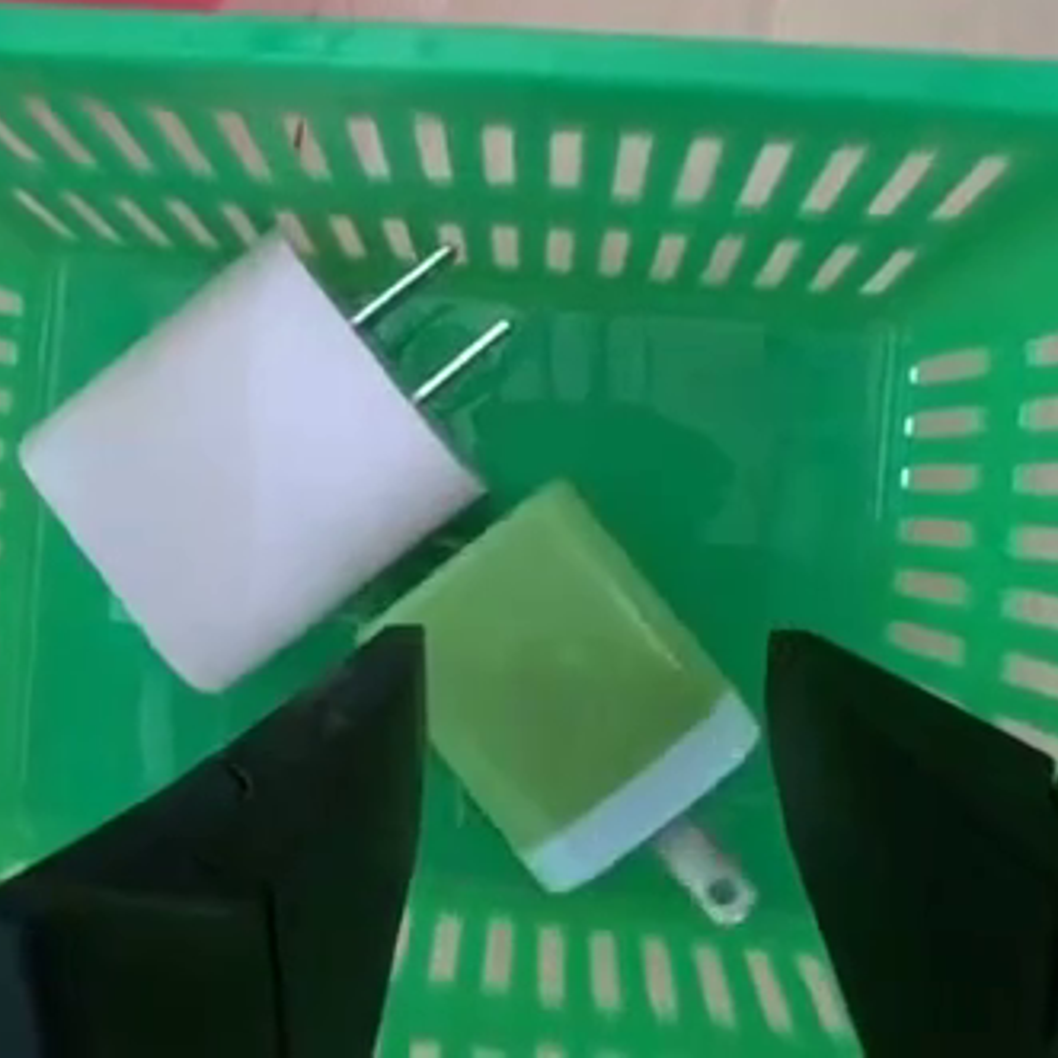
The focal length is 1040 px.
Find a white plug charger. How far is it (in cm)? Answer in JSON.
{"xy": [254, 500], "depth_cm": 12.0}
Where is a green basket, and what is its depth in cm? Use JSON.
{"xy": [461, 62], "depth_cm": 9.3}
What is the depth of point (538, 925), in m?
0.143
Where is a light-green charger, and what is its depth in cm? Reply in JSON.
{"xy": [605, 752], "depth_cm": 11.2}
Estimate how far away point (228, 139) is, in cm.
10.9
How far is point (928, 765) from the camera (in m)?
0.072
